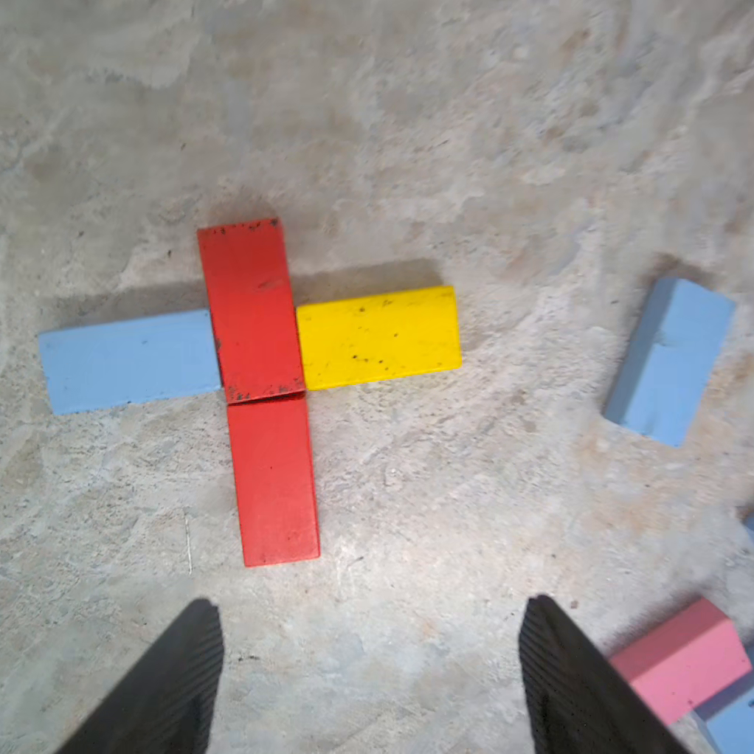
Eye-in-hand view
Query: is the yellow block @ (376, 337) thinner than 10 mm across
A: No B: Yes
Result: A
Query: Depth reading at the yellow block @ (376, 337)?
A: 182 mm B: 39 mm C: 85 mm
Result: A
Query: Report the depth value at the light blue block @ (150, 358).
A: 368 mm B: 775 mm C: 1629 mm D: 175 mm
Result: D
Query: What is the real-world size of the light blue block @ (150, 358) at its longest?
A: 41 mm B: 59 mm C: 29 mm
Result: B
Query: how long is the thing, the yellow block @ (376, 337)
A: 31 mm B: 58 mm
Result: B
